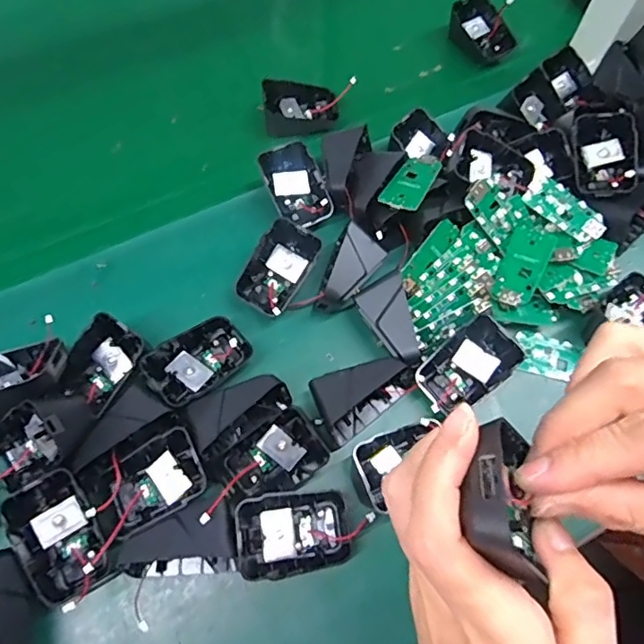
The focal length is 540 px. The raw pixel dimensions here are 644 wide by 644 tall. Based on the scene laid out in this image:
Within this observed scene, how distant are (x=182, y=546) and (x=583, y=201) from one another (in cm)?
37.7

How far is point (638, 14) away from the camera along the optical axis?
1.415ft

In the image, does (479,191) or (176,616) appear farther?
(479,191)

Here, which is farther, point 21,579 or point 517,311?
point 517,311

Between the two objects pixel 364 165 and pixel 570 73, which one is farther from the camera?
pixel 570 73

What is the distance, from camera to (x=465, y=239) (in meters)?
0.412

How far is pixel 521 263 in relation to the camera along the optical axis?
412 mm

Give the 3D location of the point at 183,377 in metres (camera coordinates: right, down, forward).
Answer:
(-0.095, 0.036, 0.380)

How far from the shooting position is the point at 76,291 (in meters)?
0.428

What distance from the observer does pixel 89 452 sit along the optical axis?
35.3 cm

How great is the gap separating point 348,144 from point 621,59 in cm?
24.8

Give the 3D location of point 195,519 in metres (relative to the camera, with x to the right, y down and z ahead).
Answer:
(-0.074, 0.115, 0.336)

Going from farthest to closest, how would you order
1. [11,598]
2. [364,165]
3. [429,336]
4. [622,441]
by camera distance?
[364,165]
[429,336]
[11,598]
[622,441]

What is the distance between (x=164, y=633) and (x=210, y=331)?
7.36 inches

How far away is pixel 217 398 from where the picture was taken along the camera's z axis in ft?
1.217

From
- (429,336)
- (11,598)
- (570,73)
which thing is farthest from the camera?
(570,73)

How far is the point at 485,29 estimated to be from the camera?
52.8 centimetres

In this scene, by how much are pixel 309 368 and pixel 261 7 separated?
60.8 cm

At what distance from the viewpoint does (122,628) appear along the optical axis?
34.9 centimetres

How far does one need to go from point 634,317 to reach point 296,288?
10.16 inches

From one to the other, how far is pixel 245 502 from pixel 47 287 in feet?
0.754

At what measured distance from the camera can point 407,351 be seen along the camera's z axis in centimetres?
37.5

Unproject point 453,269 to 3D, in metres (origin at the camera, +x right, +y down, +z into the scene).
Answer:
(0.100, -0.041, 0.409)
